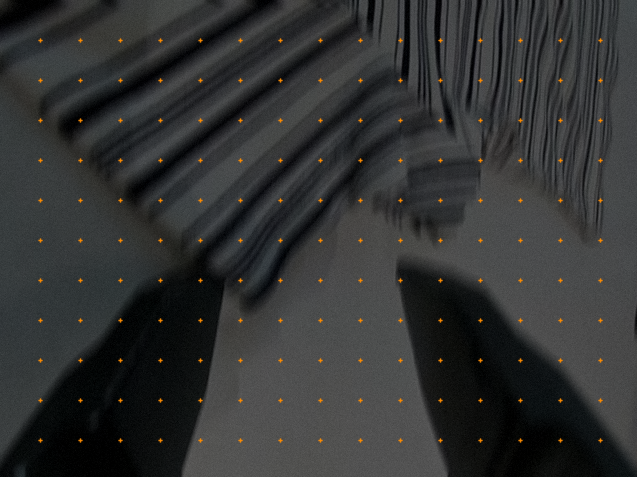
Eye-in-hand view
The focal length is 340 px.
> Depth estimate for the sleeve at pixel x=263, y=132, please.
Close to 97 mm.
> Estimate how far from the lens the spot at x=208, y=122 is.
I'd say 88 mm.
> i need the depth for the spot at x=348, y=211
About 126 mm.
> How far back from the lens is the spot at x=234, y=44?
Close to 91 mm.
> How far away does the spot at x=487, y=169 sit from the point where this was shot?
About 187 mm.
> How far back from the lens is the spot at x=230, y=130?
91 mm, roughly.
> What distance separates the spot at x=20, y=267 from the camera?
It's about 73 mm away.
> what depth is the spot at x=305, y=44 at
That's 104 mm.
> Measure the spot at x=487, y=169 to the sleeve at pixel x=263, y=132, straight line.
I'd say 141 mm.
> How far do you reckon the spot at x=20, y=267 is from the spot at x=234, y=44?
About 74 mm.
